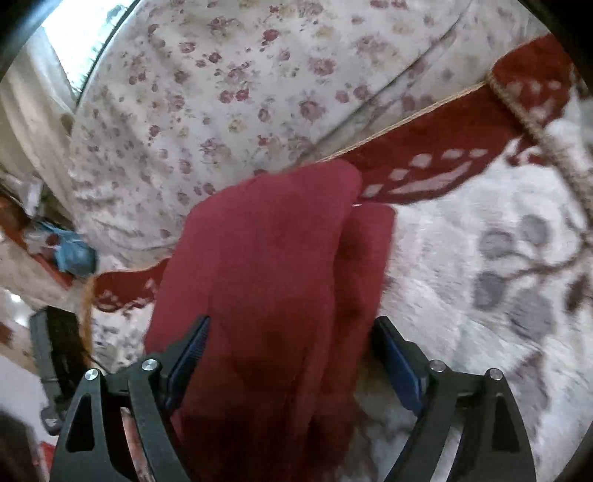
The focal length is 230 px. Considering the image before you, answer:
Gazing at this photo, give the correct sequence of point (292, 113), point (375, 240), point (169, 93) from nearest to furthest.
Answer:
point (375, 240) < point (292, 113) < point (169, 93)

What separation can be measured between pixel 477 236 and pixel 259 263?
0.455 ft

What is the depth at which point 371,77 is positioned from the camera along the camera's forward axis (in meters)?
0.19

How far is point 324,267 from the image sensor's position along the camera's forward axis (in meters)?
0.12

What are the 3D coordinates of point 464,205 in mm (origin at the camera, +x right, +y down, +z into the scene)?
(117, -34, 120)

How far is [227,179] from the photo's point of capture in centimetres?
31.9

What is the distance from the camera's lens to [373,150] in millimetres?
226

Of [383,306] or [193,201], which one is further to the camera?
[193,201]

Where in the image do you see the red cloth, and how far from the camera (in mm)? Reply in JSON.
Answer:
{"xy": [267, 282], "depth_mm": 132}

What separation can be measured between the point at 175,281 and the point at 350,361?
0.16 m

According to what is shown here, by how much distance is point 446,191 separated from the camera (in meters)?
0.14

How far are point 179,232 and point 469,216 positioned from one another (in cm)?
45.2

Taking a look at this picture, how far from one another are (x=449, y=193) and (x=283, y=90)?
22.7cm

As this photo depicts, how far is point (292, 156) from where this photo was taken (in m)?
0.28

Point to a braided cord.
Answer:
[534, 122]

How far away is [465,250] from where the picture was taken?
4.17 inches

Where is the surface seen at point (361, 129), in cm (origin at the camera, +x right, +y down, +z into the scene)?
(8.2, -15.0, 23.3)

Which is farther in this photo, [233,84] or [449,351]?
[233,84]

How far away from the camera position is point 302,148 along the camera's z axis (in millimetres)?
265
